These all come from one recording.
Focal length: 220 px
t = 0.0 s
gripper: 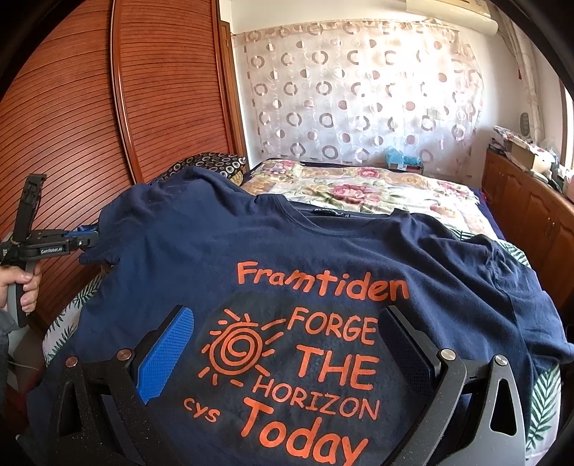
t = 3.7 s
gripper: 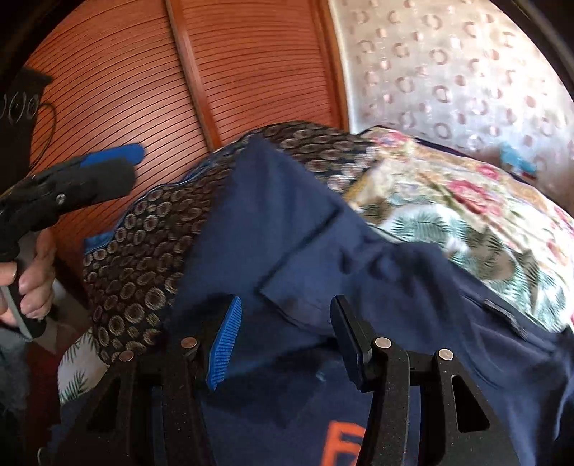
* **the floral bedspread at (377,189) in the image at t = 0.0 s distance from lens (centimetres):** 103.4
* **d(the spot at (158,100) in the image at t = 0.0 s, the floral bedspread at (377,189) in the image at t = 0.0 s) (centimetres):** 113.8
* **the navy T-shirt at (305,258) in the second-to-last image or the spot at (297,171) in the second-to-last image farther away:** spot at (297,171) in the second-to-last image
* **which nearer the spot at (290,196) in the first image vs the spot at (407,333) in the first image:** spot at (407,333) in the first image
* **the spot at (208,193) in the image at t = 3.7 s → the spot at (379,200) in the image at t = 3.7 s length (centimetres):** 56.6
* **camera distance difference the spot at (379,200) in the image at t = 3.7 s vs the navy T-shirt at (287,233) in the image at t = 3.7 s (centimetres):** 47.3
